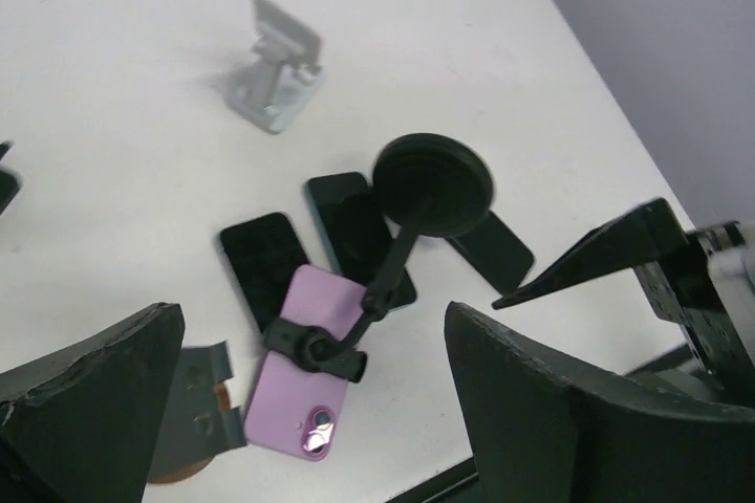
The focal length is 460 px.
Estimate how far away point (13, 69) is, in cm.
40.3
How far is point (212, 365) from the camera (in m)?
0.292
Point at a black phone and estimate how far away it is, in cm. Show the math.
Location: (265, 254)
Endpoints: (238, 283), (305, 253)
Apparent span = √((305 − 238)² + (283 − 253)²) = 73 px
Physical span ≈ 6.6 cm
Distance = focal length × physical span ÷ apparent span = 460 × 6.6 ÷ 73 = 41.6 cm
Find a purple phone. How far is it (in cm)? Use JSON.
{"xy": [296, 402], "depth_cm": 36.3}
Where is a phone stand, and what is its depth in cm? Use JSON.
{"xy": [272, 96], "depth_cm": 42.8}
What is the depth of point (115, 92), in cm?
42.4
